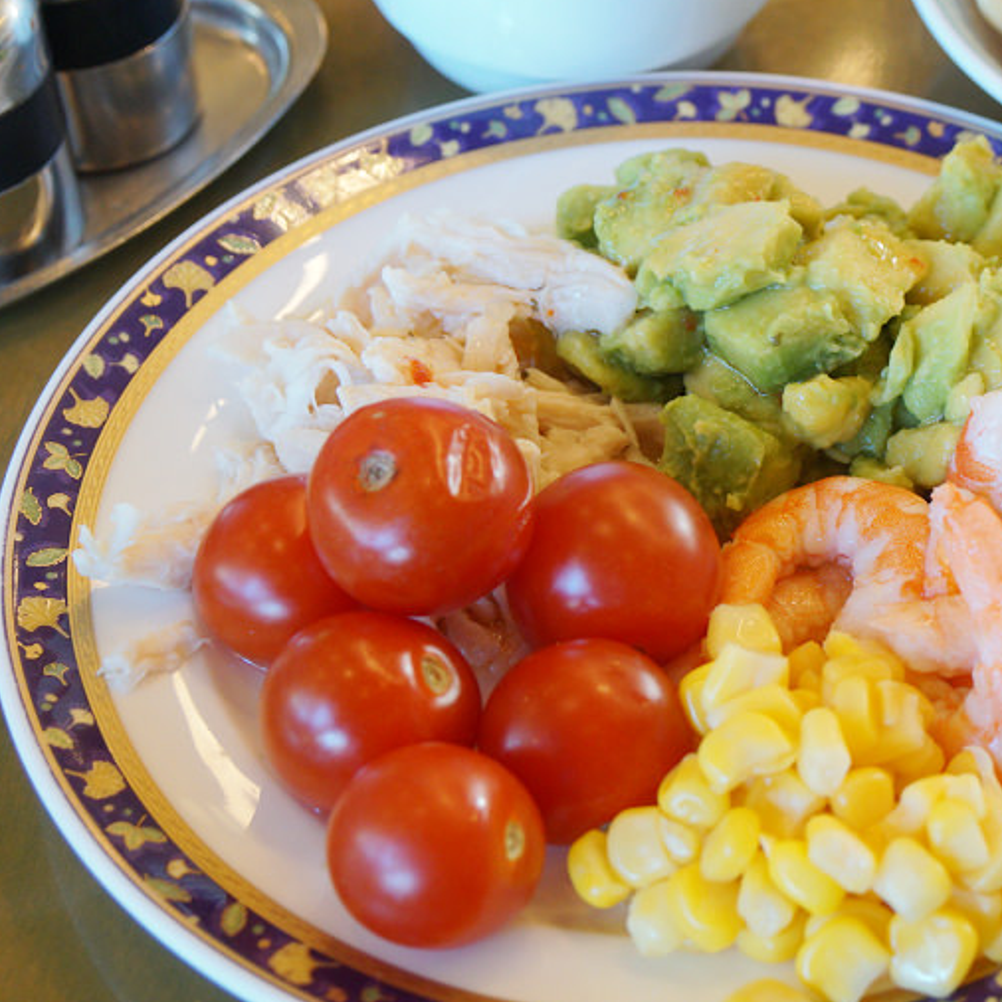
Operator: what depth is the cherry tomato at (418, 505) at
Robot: 287 millimetres
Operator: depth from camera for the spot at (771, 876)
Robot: 273 millimetres
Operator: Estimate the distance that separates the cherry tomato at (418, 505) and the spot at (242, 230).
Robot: 94 millimetres
